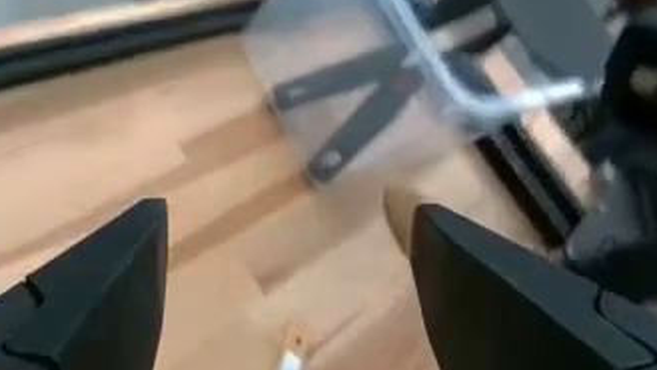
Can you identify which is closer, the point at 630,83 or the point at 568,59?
the point at 630,83

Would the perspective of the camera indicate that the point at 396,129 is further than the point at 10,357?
Yes

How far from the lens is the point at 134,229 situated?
9.1 cm

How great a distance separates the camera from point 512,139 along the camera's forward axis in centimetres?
71.6

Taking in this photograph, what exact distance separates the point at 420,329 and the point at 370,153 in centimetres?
14.1

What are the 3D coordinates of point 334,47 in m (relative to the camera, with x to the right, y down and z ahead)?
(0.003, -0.095, 0.445)

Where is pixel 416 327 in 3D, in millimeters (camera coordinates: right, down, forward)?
(62, 102, 496)

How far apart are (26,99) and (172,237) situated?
0.122 m

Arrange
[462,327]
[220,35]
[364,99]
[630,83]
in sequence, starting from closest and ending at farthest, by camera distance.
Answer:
[462,327] → [630,83] → [364,99] → [220,35]

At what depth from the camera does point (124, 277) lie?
78 mm

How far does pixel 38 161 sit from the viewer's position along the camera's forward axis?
1.168ft

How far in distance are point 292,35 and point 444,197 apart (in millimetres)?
225

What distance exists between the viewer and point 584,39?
1.807 ft

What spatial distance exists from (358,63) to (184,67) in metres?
0.129

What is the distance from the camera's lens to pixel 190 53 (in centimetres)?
47.7

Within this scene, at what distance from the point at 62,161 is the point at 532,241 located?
471 mm

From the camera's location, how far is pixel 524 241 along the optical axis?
660 mm

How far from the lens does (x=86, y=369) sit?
2.60 inches

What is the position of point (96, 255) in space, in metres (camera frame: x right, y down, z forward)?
(-0.030, 0.009, 0.082)

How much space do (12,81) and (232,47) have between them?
0.629 ft

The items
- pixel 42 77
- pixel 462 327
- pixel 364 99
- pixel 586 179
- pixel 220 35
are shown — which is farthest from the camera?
pixel 586 179

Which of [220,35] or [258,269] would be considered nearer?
[258,269]

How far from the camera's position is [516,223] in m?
0.670
